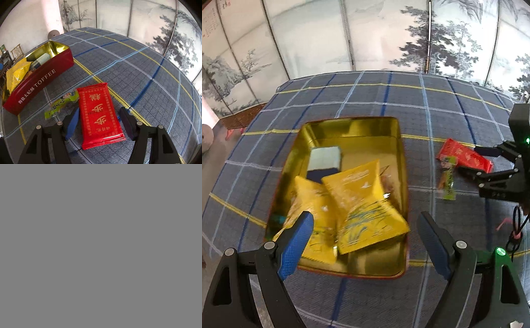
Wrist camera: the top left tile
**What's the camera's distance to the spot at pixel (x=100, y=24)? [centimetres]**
About 81.3 centimetres.

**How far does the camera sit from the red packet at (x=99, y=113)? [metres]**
About 0.109 metres.

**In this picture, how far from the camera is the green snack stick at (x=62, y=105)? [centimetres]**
About 12.7 centimetres.

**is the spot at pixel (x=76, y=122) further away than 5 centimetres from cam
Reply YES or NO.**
YES.

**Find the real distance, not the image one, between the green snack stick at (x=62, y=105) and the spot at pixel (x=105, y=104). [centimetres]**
About 7.8 centimetres.

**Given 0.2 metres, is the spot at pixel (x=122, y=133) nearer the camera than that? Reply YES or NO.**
YES.

